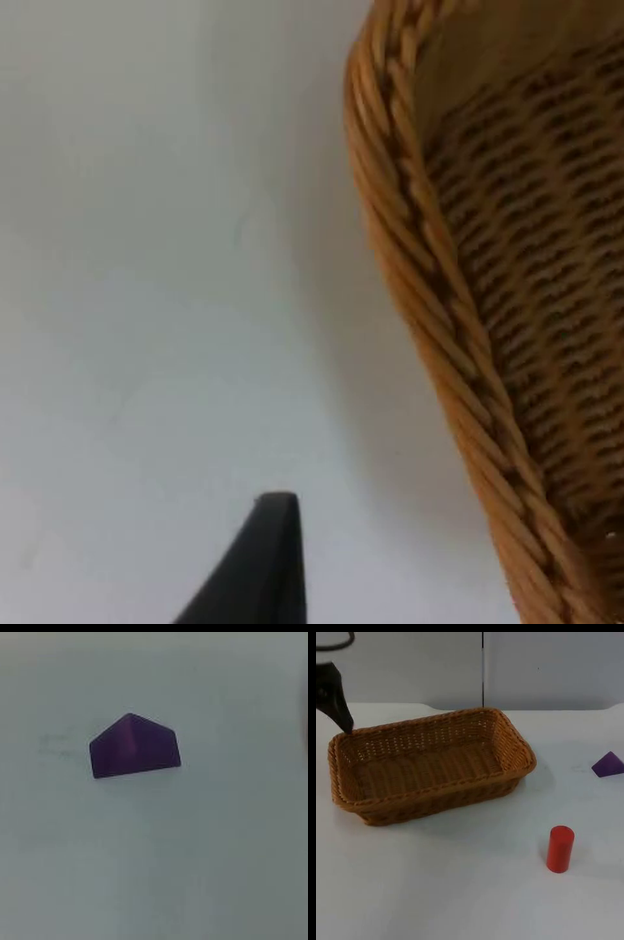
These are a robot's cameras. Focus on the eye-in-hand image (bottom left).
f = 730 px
How far does the block at pixel column 135, row 748 extend at its longest?
1. 12.9 cm
2. 28.3 cm
3. 5.9 cm
4. 2.7 cm
Answer: 3
How wide is the block at pixel column 135, row 748 where the fingers would close on it?
1. 2.2 cm
2. 1.3 cm
3. 3.9 cm
Answer: 3
